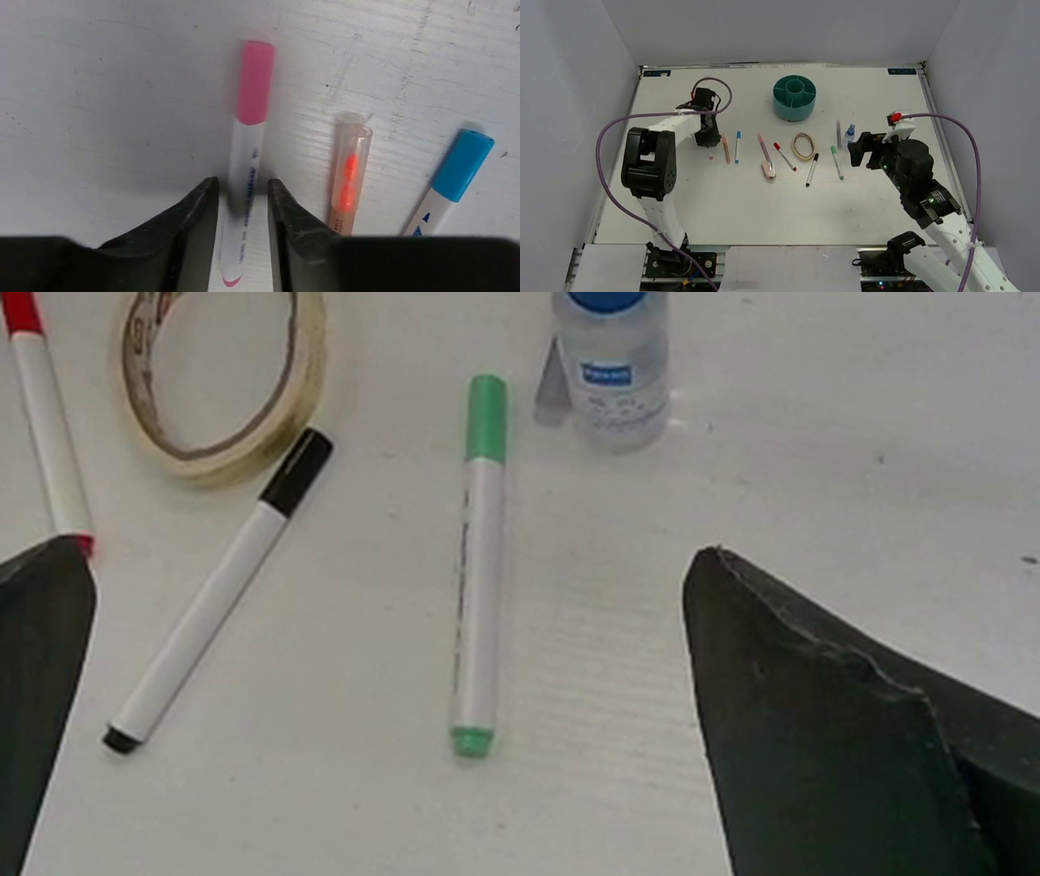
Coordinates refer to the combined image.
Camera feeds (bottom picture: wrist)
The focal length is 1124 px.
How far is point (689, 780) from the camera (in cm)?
32.9
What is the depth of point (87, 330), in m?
0.42
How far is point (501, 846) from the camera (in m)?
0.33
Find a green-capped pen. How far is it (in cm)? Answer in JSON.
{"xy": [480, 562], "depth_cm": 35.6}
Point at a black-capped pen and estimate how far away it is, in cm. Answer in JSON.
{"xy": [218, 588], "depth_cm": 37.1}
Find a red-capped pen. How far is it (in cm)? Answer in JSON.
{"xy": [46, 404], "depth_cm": 41.0}
